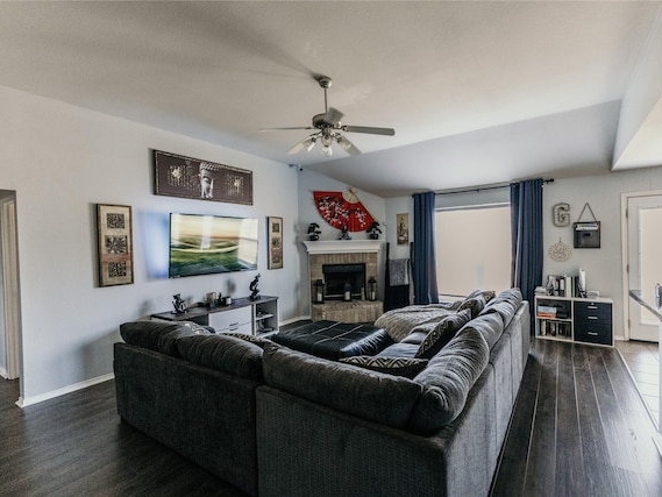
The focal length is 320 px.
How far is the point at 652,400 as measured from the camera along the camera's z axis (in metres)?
2.75

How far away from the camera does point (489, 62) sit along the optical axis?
2.59 meters

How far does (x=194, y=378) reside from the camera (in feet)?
6.76

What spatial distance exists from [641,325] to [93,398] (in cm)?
676

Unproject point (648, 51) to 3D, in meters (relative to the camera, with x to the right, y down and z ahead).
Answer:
(2.35, -1.45, 2.31)

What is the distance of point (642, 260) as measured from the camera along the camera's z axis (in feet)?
14.4

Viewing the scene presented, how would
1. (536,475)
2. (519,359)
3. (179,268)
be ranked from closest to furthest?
(536,475) < (519,359) < (179,268)

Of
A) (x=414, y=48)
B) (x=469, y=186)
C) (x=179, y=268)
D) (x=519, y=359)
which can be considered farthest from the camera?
(x=469, y=186)

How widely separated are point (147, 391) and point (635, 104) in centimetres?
462

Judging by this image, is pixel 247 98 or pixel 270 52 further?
pixel 247 98

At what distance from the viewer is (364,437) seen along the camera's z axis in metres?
1.36

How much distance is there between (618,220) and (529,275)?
1378 mm

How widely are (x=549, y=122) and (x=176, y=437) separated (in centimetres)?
487

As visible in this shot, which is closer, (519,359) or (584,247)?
(519,359)

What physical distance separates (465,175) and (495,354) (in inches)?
153

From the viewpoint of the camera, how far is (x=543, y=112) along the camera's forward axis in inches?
142

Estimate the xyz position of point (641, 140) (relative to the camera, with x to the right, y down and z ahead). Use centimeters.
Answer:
(302, -105, 303)

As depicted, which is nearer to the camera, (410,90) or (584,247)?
(410,90)

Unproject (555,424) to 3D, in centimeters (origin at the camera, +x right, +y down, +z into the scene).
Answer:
(176, 137, 247)

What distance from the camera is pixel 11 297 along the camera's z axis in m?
3.57

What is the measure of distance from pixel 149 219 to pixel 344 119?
2693mm

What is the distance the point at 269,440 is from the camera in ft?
5.56

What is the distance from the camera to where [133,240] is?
154 inches
